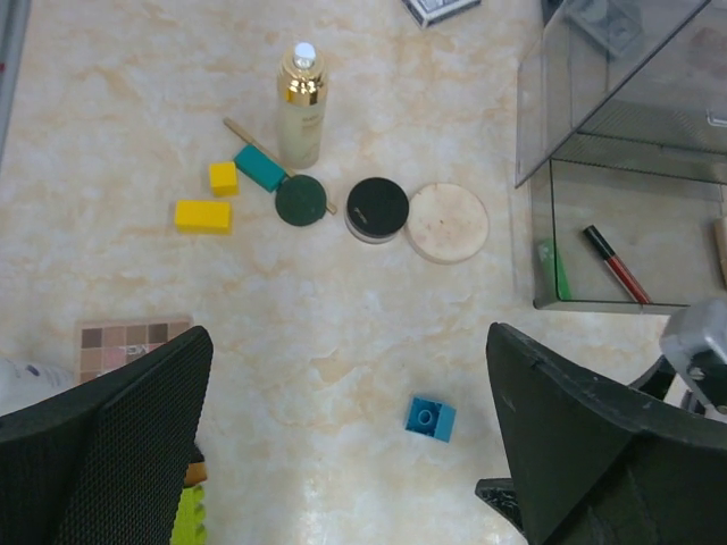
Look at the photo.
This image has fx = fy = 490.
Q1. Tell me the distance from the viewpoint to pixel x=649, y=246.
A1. I'd estimate 548 millimeters.

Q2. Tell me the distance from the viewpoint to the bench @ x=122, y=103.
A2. I'd estimate 504 millimeters.

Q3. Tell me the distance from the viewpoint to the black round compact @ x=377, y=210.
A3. I'd estimate 482 millimeters.

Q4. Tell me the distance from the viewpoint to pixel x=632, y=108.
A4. I'd estimate 404 millimeters.

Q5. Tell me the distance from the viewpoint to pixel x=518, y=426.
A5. I'd estimate 122 millimeters.

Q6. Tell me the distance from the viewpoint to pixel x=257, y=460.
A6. I'd estimate 432 millimeters.

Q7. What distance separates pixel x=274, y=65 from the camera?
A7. 542 millimeters from the camera.

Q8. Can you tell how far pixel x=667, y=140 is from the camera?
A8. Close to 441 millimeters.

